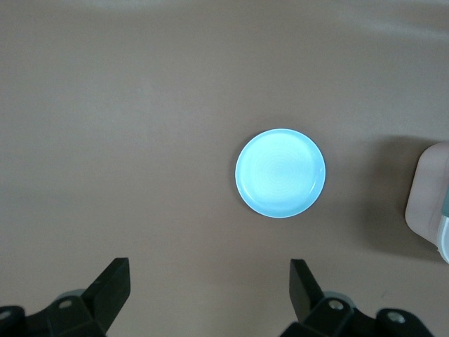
[request] how much do we shift the wrist sideways to center the fingers on the blue plate seen at (279,168)
(Unit: centimeters)
[reply] 12.0 to the right
[request] Am I supposed to move up or down in my camera frame to point at the blue plate seen at (279,168)?
[reply] up
[request] How far is it, along the gripper's heading, from the fingertips to the blue plate seen at (279,168) (centimeters)?
[reply] 41.1
